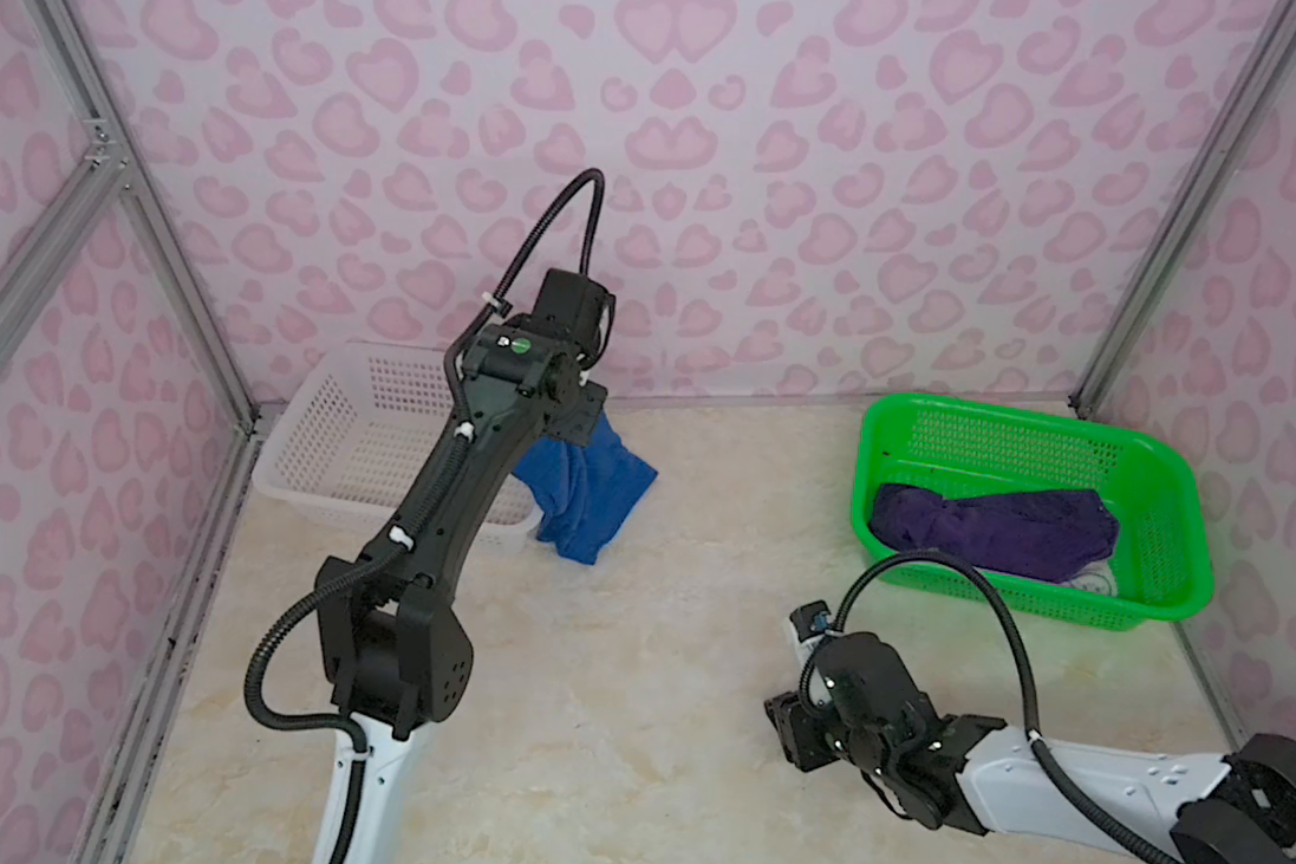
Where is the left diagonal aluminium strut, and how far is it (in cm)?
(82, 192), 88.1 cm
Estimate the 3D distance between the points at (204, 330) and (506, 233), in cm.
41.6
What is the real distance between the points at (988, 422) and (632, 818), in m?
0.638
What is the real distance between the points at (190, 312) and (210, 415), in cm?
15.7
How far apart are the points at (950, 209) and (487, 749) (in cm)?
80.6
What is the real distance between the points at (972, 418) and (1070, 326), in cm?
22.5
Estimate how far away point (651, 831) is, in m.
0.865
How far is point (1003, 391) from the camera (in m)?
1.258
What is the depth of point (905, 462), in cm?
115.1
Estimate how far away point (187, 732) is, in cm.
94.5
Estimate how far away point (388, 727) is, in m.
0.631
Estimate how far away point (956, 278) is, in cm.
111.9
